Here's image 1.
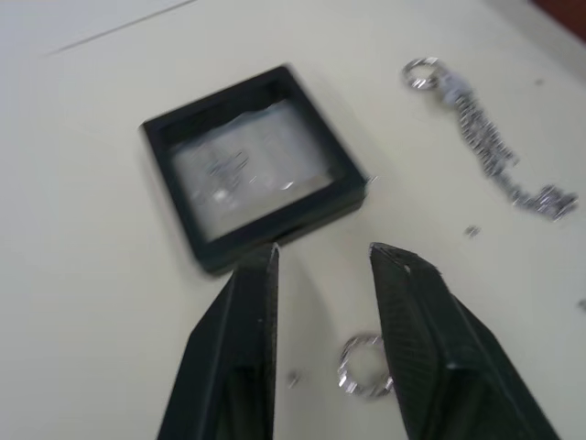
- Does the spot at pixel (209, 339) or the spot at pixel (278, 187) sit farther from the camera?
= spot at pixel (278, 187)
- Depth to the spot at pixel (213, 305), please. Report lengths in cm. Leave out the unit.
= 7.2
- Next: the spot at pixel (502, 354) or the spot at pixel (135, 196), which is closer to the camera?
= spot at pixel (502, 354)
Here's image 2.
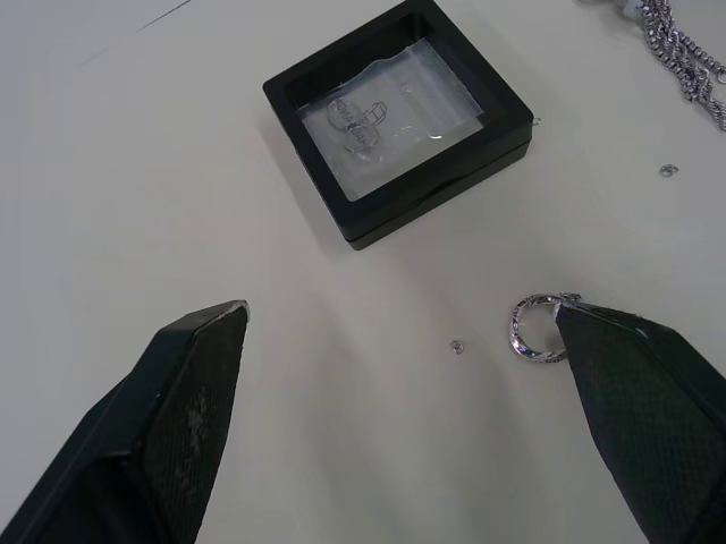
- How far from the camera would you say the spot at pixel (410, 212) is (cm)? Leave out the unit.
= 14.6
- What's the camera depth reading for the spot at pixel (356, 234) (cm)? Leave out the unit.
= 14.1
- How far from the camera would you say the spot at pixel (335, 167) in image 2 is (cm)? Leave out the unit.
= 15.9
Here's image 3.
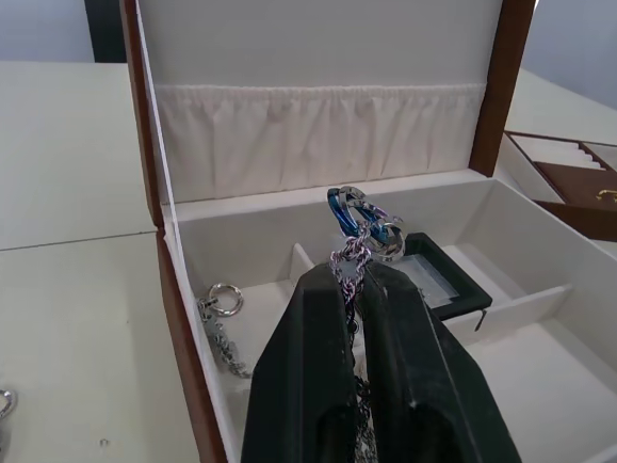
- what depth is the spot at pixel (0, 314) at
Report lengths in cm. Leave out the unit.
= 21.7
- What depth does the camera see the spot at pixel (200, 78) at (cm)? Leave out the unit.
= 21.6
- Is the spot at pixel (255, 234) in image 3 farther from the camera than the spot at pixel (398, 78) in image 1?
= Yes.
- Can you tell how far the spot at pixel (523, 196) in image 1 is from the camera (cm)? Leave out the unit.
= 13.8
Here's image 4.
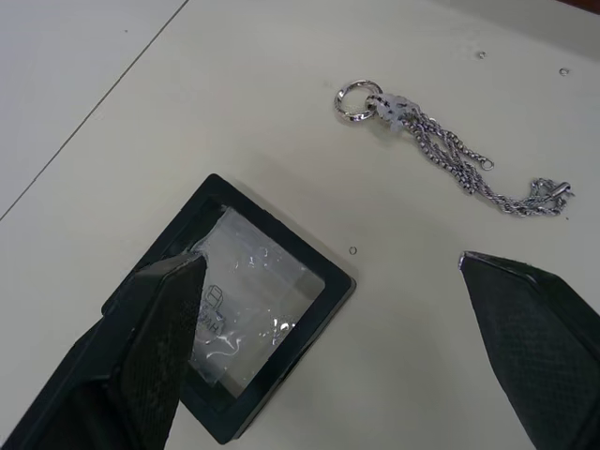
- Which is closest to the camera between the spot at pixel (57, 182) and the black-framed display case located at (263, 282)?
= black-framed display case located at (263, 282)
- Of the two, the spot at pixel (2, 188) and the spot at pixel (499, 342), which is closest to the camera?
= spot at pixel (499, 342)
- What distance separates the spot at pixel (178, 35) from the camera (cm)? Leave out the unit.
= 19.4
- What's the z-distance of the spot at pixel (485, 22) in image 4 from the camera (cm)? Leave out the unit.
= 15.6
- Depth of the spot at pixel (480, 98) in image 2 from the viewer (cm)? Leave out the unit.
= 14.7
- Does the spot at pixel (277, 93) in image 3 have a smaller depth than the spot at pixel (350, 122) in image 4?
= No.
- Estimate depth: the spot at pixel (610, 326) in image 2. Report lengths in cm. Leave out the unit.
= 7.9
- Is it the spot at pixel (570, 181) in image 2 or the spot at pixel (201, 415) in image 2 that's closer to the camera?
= spot at pixel (201, 415) in image 2
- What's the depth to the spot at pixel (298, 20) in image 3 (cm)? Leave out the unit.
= 22.6
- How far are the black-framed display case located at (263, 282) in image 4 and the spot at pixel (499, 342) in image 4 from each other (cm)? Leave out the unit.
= 8.7
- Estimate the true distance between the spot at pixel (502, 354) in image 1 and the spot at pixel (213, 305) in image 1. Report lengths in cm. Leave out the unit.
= 5.4
